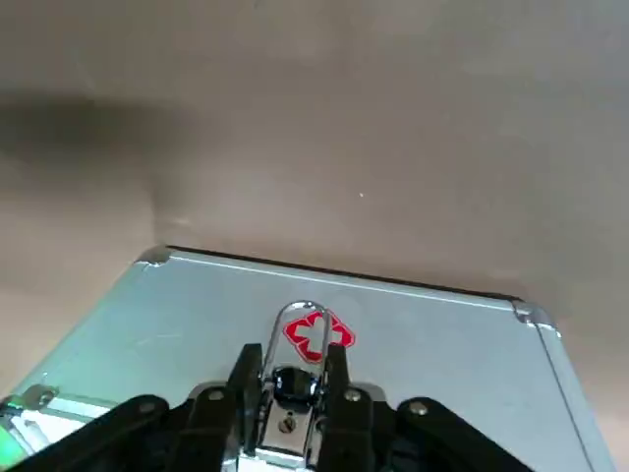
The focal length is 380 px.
Q1. How far away does the metal clasp @ (x=287, y=385) sit from the point where this was shot? (in cm) No need to be exact. Just the number.
A1. 14

